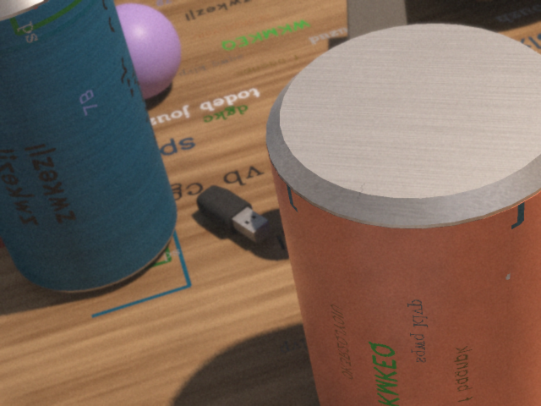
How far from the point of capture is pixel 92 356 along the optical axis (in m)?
0.322

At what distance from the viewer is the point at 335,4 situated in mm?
463

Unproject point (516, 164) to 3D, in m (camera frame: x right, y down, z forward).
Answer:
(0.052, -0.008, 0.198)

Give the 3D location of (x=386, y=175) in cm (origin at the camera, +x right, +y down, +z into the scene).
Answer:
(2.5, -0.6, 20.2)

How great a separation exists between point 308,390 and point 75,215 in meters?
0.097

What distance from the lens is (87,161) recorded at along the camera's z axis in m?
0.304

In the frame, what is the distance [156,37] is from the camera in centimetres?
40.3

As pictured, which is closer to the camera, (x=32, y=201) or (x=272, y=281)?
(x=32, y=201)

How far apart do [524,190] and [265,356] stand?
13.7cm

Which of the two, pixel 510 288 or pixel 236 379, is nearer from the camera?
pixel 510 288

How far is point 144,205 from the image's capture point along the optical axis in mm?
331

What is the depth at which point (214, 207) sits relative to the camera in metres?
0.353

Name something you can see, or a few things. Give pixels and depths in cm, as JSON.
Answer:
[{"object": "plug", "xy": [232, 213], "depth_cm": 34.8}]

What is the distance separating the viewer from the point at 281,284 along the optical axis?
333 mm

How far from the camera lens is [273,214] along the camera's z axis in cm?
36.0

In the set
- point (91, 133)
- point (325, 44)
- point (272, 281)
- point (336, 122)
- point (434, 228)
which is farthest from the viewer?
point (325, 44)

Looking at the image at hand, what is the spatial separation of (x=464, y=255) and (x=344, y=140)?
0.123 ft

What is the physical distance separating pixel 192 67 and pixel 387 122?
24.0 centimetres
